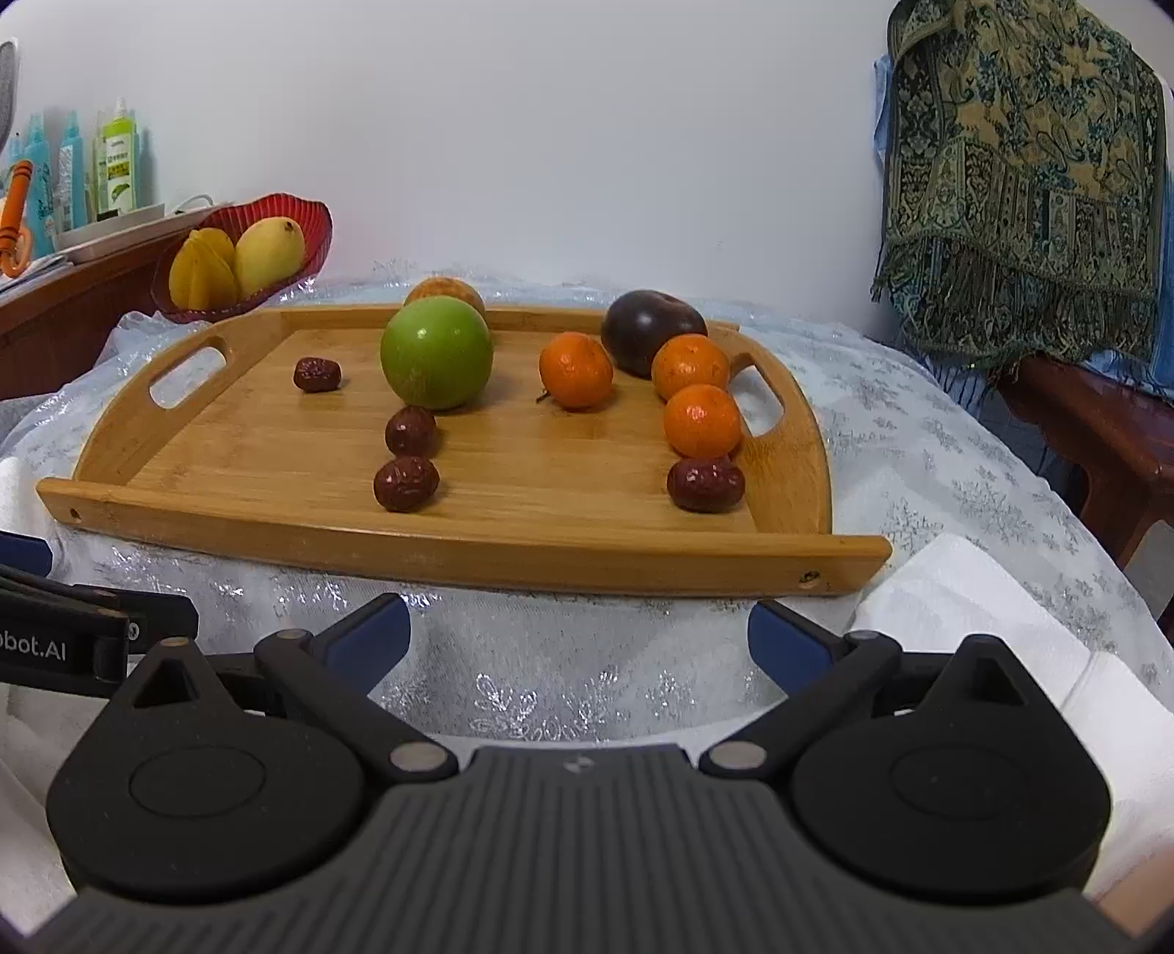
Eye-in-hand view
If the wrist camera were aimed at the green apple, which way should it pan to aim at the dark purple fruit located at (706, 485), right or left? right
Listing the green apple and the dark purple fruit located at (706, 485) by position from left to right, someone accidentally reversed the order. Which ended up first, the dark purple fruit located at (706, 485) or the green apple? the dark purple fruit
